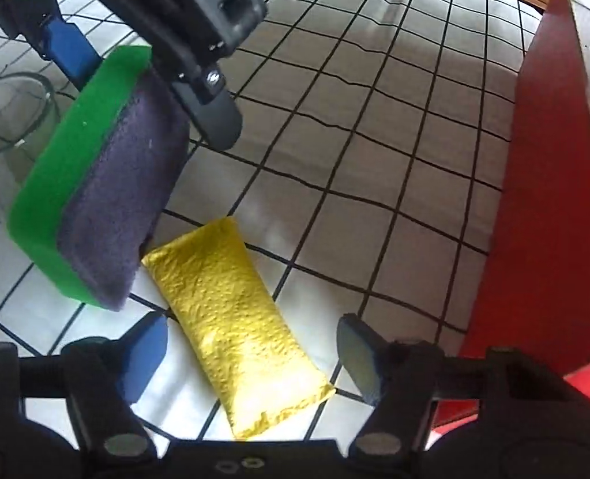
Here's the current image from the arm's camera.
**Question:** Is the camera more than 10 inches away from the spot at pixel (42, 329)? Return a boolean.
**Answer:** False

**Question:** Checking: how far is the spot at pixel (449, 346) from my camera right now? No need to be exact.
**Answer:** 0.18 metres.

